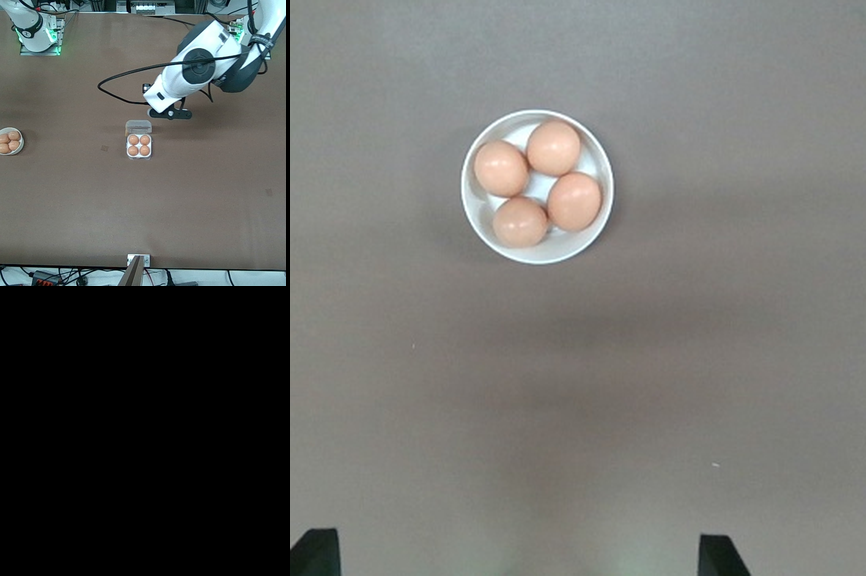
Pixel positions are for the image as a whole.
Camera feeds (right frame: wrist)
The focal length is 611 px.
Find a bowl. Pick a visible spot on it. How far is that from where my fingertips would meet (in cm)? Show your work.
Where the fingertips would meet: at (524, 545), depth ≈ 16.4 cm
Bowl: at (595, 155), depth ≈ 47.7 cm
Forward = object depth - fingertip depth = 47.7 - 16.4 = 31.3 cm
Right of the fingertips ≈ 3.5 cm
Down from the fingertips ≈ -19.2 cm
Distance = √(forward² + right² + down²) = √(31.3² + 3.5² + (-19.2)²) = 36.9 cm
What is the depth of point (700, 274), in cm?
53.7
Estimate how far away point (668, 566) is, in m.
0.655
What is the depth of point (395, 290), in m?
0.557
